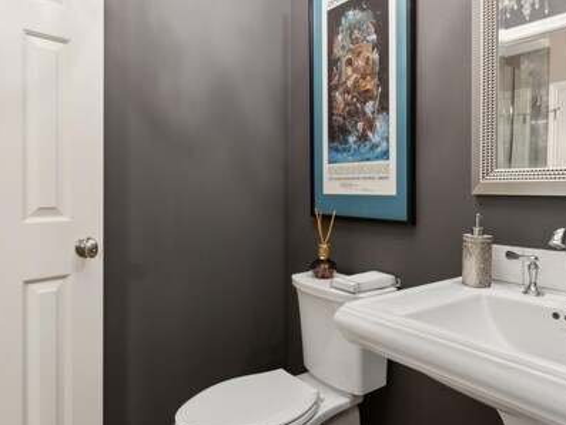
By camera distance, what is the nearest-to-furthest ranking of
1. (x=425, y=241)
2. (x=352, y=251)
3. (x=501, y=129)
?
(x=501, y=129) → (x=425, y=241) → (x=352, y=251)

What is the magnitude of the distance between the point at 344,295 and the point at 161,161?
88 cm

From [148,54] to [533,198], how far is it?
142cm

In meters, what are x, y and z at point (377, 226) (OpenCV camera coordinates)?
(0.36, 0.05, 1.64)

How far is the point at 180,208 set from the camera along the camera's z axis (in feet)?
5.78

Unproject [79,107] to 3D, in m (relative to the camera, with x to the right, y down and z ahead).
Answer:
(-0.66, -0.34, 1.39)

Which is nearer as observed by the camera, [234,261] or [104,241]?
[104,241]

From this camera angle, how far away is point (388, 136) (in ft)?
5.03

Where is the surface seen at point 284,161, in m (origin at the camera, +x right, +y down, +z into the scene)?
(0.01, -0.25, 2.07)

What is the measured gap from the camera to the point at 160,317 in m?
1.73

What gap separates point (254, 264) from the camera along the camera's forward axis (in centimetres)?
199

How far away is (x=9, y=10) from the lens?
123 cm

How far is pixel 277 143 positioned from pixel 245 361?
1.01m

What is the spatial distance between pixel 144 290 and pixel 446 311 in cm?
112

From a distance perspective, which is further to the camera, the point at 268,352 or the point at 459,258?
the point at 268,352

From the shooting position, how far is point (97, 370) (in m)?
1.49

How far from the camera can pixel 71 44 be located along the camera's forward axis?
1366 millimetres

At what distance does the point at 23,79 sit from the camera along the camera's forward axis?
128cm

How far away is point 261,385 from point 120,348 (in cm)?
56

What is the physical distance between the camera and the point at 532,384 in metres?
0.65

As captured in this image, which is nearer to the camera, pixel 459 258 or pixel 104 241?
pixel 459 258

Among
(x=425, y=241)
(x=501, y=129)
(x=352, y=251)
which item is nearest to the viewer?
(x=501, y=129)

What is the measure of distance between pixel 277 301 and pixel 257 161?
0.67 meters
